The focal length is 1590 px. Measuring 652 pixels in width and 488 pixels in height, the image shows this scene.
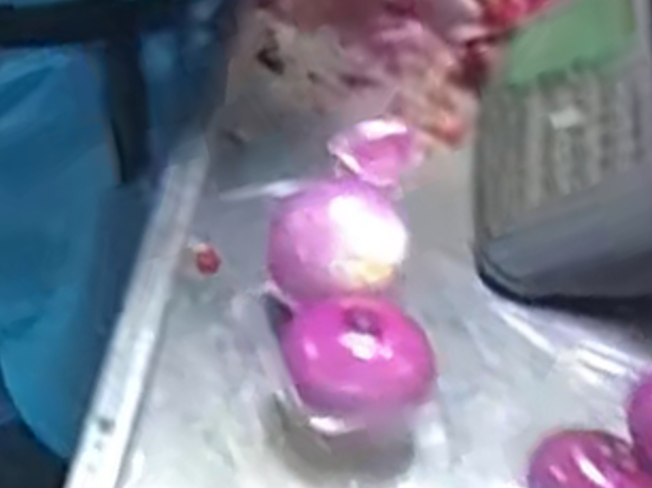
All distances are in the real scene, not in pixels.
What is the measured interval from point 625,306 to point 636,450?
0.499 feet

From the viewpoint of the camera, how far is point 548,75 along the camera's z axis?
3.519 feet

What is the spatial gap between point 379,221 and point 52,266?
0.950 feet

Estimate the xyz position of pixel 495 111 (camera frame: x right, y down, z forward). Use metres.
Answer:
(0.110, -0.086, 1.046)

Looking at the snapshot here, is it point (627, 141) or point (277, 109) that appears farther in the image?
point (277, 109)

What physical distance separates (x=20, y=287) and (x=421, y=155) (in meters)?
0.290

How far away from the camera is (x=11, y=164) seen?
3.429ft

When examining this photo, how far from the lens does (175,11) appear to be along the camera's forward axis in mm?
1012

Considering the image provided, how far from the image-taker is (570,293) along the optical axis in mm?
936

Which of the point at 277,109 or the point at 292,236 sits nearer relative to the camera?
the point at 292,236

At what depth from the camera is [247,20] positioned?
1072 mm

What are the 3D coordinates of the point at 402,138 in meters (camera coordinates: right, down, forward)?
(0.049, -0.068, 1.031)

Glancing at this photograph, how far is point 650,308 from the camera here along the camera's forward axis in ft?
3.090

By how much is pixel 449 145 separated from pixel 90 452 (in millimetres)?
368

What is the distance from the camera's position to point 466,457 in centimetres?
84.0

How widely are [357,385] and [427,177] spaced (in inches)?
9.28

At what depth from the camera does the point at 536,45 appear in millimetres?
1083

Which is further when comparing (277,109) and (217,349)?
(277,109)

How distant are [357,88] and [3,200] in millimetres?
251

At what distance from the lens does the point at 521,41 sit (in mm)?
1084

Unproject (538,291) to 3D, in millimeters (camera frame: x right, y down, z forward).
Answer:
(124, 28, 939)
